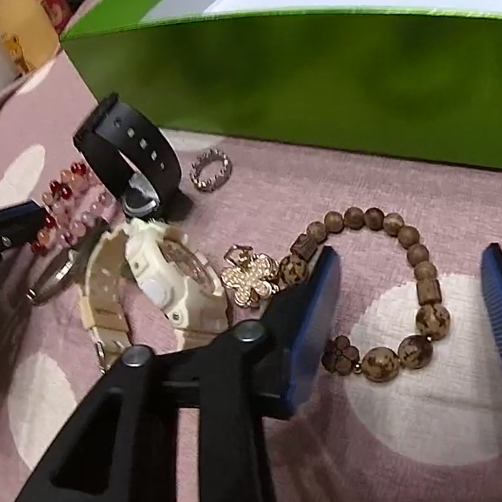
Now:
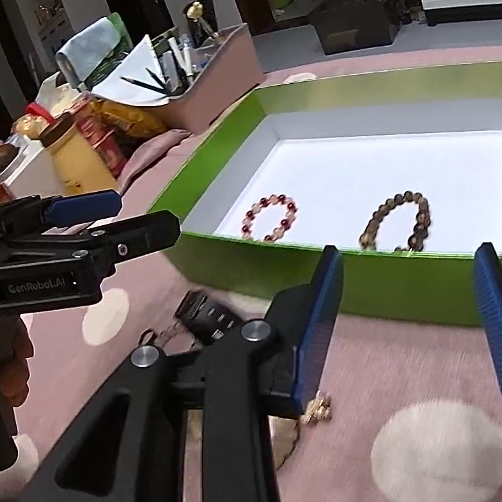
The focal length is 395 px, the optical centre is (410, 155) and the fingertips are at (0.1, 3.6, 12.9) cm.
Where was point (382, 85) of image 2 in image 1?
out of view
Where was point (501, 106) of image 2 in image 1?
out of view
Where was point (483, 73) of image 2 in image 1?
out of view
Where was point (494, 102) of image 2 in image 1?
out of view
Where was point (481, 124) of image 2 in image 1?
out of view
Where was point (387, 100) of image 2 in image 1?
out of view
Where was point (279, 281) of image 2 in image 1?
[229, 109]
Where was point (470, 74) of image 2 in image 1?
out of view
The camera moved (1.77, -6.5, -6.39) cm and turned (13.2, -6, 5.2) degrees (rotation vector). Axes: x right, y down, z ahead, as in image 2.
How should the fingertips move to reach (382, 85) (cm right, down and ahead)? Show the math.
In image 1: out of view, so can't triangulate
Estimated depth ≈ 36.6 cm
Right of the camera = (x - centre x) × depth / focal length = (382 - 410) × 36.6 / 395 = -2.6 cm
Down from the camera = (y - centre y) × depth / focal length = (85 - 155) × 36.6 / 395 = -6.5 cm
Offset = (right, down, depth) - fingertips = (-2.6, -6.5, 36.6) - (0.1, 3.6, 12.9) = (-2.7, -10.1, 23.7) cm
Between the fingers? no
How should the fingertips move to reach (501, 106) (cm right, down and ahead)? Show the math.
In image 1: out of view, so can't triangulate
Estimated depth ≈ 35.1 cm
Right of the camera = (x - centre x) × depth / focal length = (501 - 410) × 35.1 / 395 = 8.1 cm
Down from the camera = (y - centre y) × depth / focal length = (106 - 155) × 35.1 / 395 = -4.4 cm
Offset = (right, down, depth) - fingertips = (8.1, -4.4, 35.1) - (0.1, 3.6, 12.9) = (8.0, -8.0, 22.2) cm
Between the fingers? no
